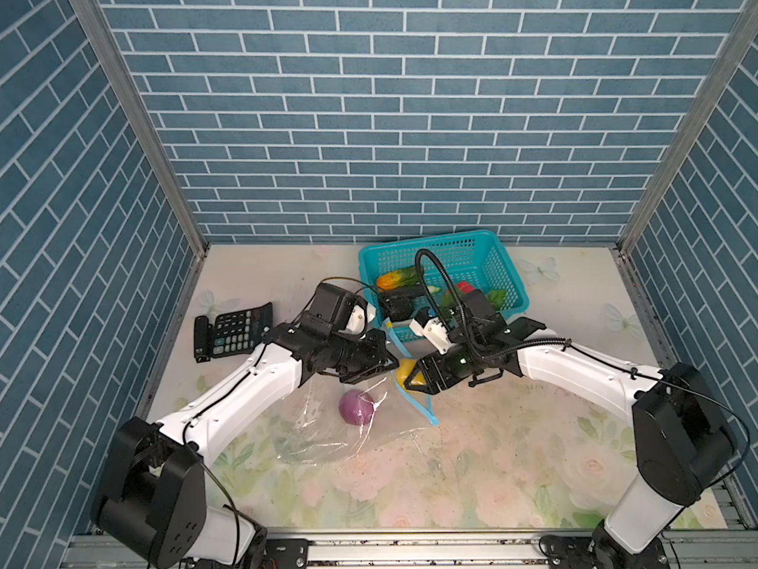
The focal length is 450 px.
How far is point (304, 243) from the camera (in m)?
1.263
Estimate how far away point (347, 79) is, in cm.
90.7
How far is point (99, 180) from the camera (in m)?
0.854
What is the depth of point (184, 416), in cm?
46.7
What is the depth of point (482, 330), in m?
0.702
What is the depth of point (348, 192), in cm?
113.2
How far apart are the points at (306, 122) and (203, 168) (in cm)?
29.3
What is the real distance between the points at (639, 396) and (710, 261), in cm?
62.6
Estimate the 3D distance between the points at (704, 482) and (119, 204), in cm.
106.2
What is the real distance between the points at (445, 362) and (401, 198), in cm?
52.4
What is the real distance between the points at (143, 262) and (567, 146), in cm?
100.0
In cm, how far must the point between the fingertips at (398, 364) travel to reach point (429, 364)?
7.5
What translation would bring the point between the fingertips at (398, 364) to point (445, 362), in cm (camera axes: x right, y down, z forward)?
8.2, -1.2, -4.7
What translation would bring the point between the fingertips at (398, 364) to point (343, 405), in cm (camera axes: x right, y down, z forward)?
-10.6, 8.9, 5.0
